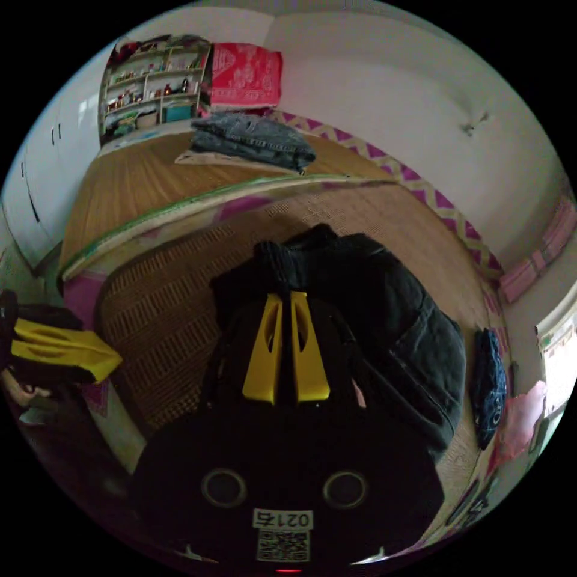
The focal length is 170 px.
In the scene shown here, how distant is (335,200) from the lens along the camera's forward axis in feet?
1.63

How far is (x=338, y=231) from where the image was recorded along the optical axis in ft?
1.32

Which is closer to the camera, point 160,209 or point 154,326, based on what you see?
point 154,326

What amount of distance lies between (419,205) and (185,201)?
1546 millimetres

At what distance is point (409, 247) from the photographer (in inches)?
19.84

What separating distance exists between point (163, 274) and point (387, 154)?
7.001 ft

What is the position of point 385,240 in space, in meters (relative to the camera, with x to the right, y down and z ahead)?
(0.292, -0.159, 0.460)

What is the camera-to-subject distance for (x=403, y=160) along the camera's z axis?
1.18 meters

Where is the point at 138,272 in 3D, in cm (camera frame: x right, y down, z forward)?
(-25.3, -3.4, 21.8)

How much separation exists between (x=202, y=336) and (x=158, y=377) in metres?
0.08

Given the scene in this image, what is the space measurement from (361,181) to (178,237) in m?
0.89

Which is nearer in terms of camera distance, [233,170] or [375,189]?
[233,170]

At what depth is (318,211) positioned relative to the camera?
427 mm

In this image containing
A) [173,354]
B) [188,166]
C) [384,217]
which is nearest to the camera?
[173,354]

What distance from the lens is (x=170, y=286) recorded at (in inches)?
8.92

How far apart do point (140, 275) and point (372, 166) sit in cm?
179.6

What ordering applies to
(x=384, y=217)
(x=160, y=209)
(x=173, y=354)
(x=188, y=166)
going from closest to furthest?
1. (x=173, y=354)
2. (x=160, y=209)
3. (x=188, y=166)
4. (x=384, y=217)

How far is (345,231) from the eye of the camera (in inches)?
16.27

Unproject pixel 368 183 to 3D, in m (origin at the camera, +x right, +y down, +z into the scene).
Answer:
(0.438, -0.606, 0.775)

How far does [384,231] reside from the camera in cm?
49.5

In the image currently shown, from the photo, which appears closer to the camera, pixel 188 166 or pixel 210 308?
pixel 210 308

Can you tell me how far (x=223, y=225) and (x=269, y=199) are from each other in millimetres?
163

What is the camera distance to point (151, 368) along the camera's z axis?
0.16 meters
